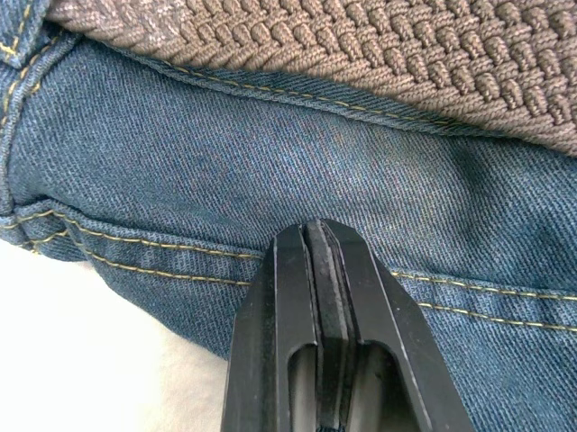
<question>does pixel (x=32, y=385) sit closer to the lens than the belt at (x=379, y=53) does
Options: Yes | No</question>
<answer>No</answer>
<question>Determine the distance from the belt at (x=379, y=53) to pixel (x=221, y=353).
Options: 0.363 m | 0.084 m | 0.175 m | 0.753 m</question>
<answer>0.084 m</answer>
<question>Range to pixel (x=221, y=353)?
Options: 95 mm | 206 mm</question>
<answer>95 mm</answer>
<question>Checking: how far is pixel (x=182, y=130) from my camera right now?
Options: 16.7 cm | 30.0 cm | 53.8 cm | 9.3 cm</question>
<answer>9.3 cm</answer>
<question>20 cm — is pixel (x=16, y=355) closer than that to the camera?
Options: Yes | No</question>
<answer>Yes</answer>
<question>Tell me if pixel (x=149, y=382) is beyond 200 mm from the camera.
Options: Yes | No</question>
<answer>No</answer>
